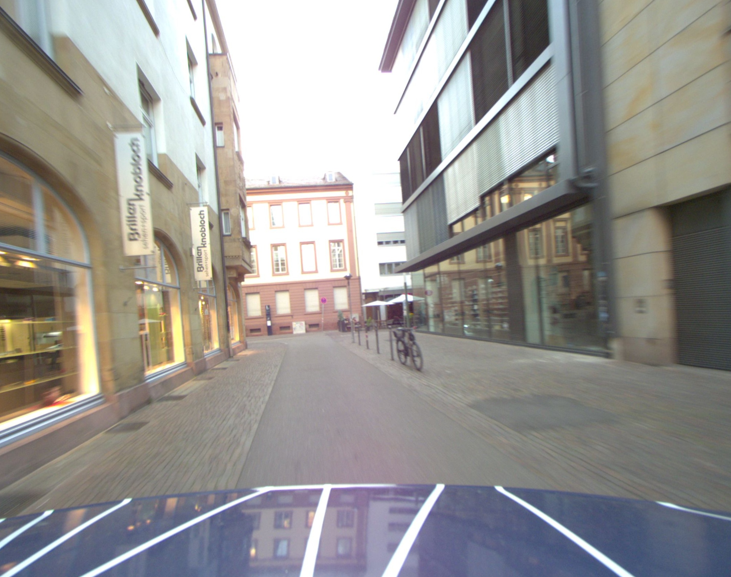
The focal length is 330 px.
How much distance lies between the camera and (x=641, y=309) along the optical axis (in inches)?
295

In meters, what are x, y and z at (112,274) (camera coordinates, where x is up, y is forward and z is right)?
(0.24, 5.20, -4.31)

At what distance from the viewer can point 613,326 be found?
310 inches

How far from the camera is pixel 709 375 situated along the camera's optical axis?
6637 millimetres

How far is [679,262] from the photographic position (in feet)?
23.5

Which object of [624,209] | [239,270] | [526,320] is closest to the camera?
[624,209]

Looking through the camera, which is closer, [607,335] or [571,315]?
[607,335]

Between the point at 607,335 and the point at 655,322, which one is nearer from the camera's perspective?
the point at 655,322

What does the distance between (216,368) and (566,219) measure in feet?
37.3

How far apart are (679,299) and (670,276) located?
0.48m

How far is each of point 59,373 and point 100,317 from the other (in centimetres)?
99

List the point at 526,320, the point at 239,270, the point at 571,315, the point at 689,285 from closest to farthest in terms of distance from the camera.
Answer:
the point at 689,285 < the point at 526,320 < the point at 571,315 < the point at 239,270

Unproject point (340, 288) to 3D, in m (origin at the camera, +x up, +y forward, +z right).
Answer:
(-0.04, 31.71, -2.71)

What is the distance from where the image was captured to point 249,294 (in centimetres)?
2995

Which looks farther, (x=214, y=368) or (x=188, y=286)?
(x=214, y=368)

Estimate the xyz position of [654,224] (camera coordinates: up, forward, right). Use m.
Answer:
(1.18, 7.25, 5.44)

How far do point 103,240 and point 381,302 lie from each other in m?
27.8

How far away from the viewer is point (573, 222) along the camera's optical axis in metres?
9.58

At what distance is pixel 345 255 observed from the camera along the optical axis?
1254 inches

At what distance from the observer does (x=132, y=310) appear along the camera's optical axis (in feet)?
18.7

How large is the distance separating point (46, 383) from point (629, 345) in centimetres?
1069

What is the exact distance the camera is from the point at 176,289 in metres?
8.53

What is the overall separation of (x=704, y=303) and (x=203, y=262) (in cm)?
1110
